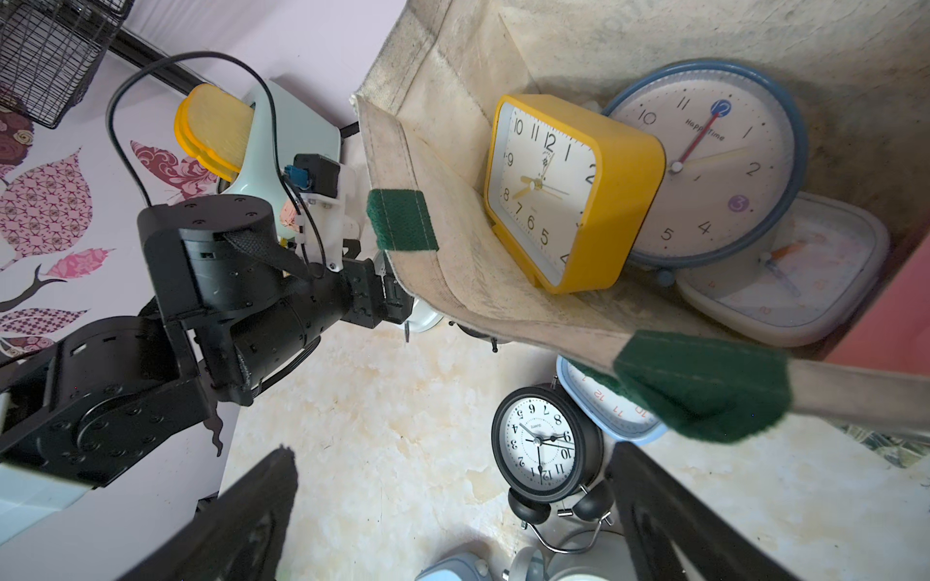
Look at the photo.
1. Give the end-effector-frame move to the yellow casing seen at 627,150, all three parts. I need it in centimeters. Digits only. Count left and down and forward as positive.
(-9, -7, 12)
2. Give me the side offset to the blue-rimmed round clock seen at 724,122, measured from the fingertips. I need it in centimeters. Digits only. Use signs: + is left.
-17
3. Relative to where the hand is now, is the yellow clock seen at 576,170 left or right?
right
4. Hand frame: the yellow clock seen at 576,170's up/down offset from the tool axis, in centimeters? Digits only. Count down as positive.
-6
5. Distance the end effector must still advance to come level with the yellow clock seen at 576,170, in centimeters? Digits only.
14
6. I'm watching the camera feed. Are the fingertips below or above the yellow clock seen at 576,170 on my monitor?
below
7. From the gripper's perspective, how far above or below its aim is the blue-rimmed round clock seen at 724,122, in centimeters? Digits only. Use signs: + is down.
-8
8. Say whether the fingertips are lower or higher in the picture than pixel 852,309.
lower
